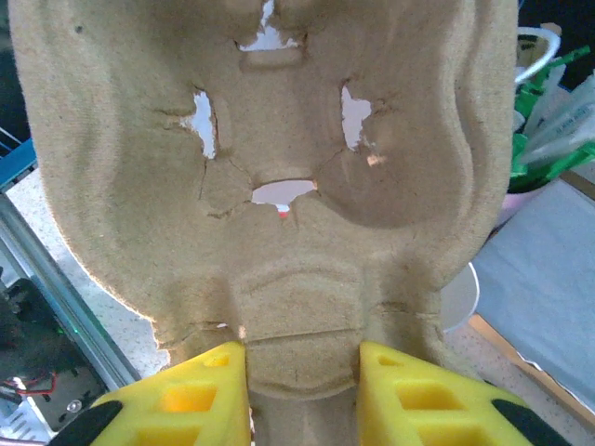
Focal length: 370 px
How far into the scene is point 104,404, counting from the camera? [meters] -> Approximately 0.063 meters.
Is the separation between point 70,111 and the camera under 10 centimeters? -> Yes.
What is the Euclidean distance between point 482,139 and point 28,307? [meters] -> My estimate is 0.568 meters.
